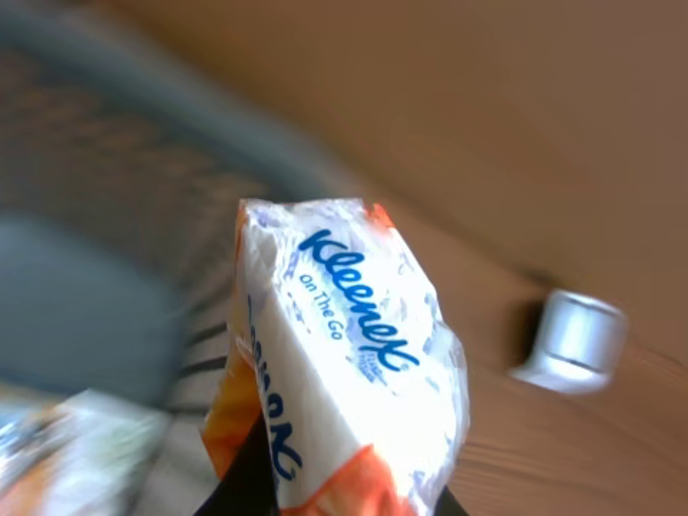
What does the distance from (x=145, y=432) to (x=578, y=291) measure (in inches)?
25.60

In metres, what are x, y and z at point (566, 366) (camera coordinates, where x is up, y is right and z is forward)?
(-0.141, 0.290, 0.620)

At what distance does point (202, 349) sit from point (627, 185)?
48.9 centimetres

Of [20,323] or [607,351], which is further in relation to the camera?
[607,351]

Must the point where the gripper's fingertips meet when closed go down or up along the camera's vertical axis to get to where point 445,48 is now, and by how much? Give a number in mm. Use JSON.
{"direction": "up", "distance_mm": 236}

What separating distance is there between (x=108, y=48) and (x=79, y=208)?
202 millimetres

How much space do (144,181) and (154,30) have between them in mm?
199

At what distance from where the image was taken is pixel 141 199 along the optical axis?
469 mm

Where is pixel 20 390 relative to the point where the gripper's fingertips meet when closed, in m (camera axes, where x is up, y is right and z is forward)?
(-0.077, -0.264, 0.276)

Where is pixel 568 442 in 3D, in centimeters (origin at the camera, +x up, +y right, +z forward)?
(-25.9, 31.4, 66.7)

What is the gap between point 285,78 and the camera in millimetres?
543

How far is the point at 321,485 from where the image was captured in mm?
61

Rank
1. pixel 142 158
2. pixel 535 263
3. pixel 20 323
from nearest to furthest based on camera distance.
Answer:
pixel 20 323 → pixel 142 158 → pixel 535 263

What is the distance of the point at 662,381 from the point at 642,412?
0.08 m

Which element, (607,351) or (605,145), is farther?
(607,351)

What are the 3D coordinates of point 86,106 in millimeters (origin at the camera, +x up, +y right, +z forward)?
(160, -272, 474)

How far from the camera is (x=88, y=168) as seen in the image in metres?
0.45

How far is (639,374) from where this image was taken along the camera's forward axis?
2.556ft

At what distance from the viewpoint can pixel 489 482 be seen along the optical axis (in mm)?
588

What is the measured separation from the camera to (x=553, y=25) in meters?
0.40

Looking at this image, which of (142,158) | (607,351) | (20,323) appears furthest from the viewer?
(607,351)

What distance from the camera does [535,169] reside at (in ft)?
1.82

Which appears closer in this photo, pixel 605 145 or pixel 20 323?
pixel 20 323

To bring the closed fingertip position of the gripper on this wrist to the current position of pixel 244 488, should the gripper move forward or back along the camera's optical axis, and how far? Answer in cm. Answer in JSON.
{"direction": "back", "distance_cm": 3.4}

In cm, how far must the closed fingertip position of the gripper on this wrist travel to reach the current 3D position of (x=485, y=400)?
58.1

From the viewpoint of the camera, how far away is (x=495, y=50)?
1.446 ft

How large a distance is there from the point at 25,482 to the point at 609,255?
70.0cm
